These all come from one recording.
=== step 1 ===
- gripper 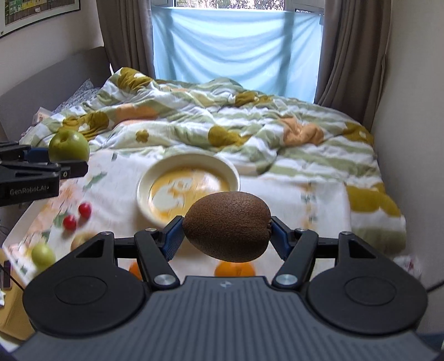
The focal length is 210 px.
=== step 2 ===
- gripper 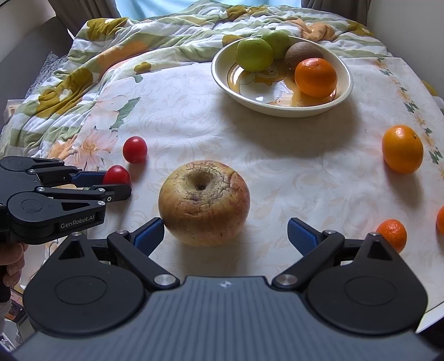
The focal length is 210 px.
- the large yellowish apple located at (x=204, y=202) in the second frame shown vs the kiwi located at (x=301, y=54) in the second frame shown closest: The large yellowish apple
